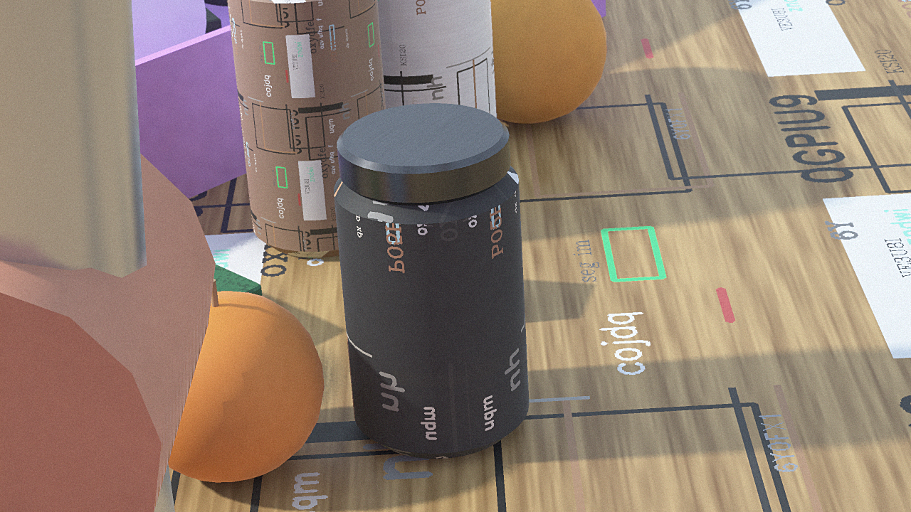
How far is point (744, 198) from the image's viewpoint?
3.072 ft

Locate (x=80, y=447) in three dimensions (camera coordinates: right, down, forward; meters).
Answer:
(-0.098, 0.050, 0.524)

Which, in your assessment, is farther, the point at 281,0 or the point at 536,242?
the point at 536,242

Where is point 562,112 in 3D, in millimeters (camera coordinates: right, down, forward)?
(54, -72, 1015)

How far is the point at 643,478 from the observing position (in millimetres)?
727

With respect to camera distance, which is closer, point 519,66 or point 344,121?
point 344,121

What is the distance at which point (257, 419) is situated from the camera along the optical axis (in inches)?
27.80

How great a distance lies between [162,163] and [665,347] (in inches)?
10.89

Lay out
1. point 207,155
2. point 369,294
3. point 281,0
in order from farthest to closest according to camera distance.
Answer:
point 207,155
point 281,0
point 369,294

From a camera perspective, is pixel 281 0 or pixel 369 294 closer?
pixel 369 294

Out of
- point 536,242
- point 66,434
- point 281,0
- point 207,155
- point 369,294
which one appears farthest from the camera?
point 207,155

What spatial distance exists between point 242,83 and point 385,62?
80mm

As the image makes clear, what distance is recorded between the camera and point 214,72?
0.963 m

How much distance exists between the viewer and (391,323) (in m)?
0.719

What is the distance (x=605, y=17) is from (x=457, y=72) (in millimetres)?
257

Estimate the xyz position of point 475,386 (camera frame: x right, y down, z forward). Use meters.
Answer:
(0.007, 0.047, 0.730)

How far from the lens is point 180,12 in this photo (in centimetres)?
102.3

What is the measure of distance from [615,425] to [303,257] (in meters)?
0.205

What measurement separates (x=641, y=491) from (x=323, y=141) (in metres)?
0.239

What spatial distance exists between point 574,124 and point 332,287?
20.5 centimetres

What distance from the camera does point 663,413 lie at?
767 mm

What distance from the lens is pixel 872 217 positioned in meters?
0.910

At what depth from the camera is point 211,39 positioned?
956mm
